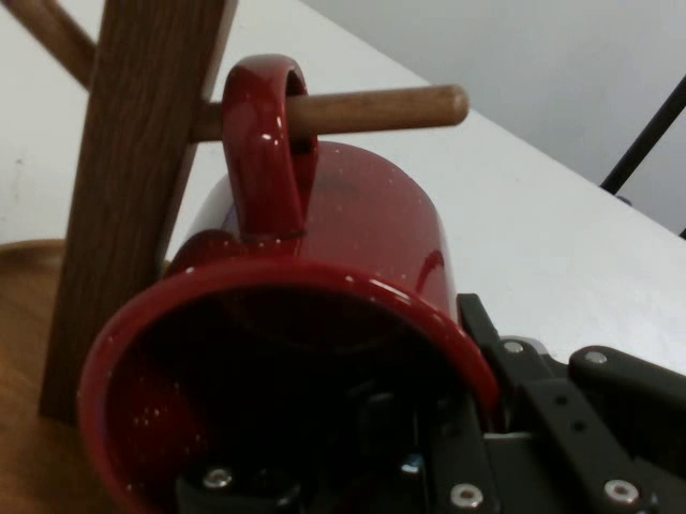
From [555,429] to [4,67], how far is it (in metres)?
0.375

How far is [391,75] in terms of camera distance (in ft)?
1.819

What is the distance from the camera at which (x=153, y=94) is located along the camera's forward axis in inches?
5.53

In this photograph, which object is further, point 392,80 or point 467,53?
point 467,53

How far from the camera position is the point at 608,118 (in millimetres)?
897

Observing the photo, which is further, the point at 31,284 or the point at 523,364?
the point at 31,284

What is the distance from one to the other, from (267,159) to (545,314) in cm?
30.6

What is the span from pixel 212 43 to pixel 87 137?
39 millimetres

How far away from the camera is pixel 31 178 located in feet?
1.048

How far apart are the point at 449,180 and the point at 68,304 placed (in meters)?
0.332

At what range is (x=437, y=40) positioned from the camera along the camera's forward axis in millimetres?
890

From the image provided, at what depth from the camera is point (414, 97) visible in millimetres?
144

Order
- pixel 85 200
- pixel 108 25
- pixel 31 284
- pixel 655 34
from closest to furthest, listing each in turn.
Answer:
pixel 108 25, pixel 85 200, pixel 31 284, pixel 655 34

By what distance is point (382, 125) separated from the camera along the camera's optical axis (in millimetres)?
148

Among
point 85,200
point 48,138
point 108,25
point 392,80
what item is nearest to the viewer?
point 108,25

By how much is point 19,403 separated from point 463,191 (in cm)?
32.8

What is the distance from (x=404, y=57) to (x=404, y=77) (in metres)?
0.379

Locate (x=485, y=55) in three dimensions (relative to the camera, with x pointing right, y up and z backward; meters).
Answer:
(0.192, 0.274, -0.887)

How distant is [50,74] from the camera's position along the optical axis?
384 millimetres

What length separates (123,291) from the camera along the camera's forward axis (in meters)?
0.177

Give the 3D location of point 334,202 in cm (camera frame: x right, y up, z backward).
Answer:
(-0.2, 1.3, -15.4)

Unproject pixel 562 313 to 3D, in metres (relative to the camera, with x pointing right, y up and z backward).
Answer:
(0.136, -0.036, -0.406)

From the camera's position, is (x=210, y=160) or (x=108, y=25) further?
(x=210, y=160)
